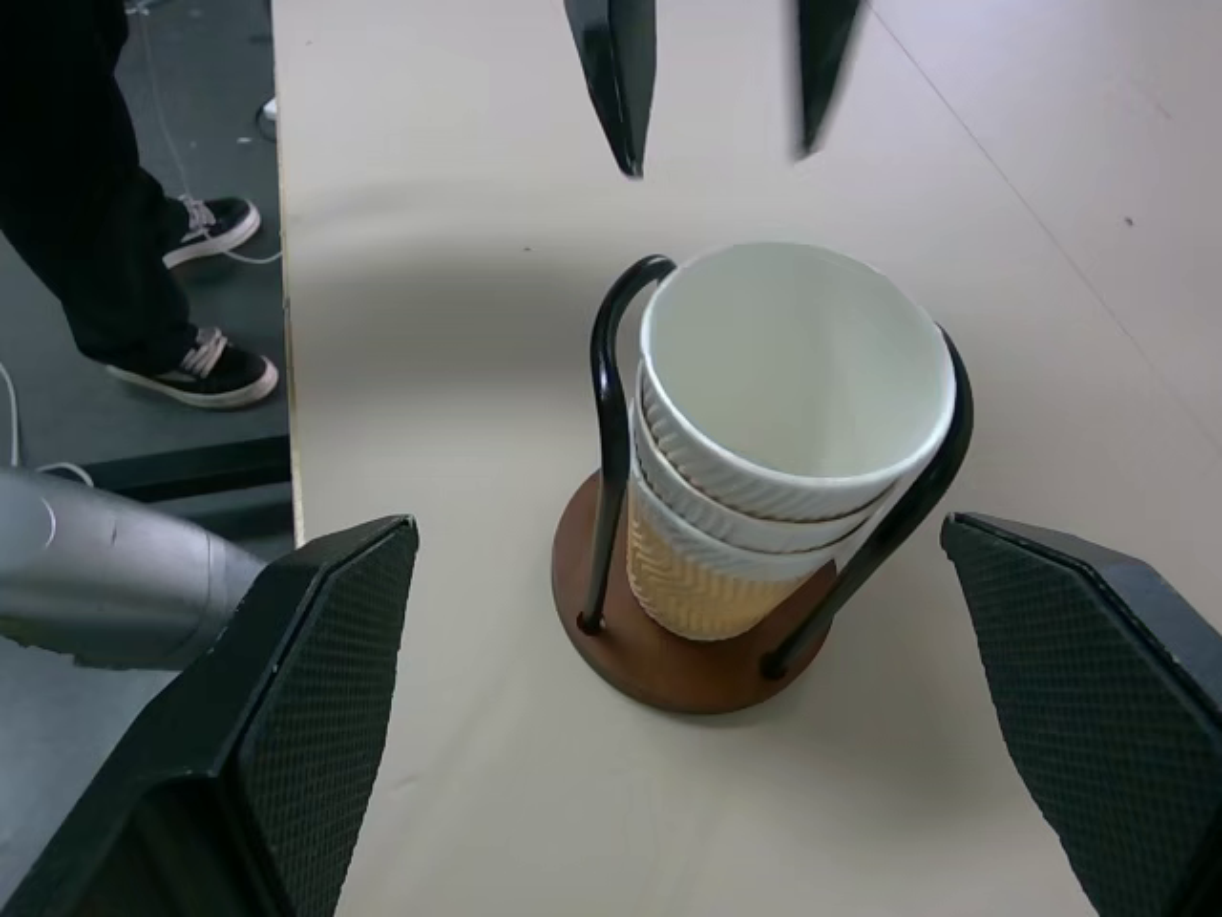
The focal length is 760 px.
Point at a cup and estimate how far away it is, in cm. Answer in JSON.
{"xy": [799, 381], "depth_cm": 21.0}
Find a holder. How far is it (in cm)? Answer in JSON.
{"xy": [673, 673], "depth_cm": 25.5}
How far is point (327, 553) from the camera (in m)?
0.083
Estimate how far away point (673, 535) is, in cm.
19.5
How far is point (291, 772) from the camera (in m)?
0.064
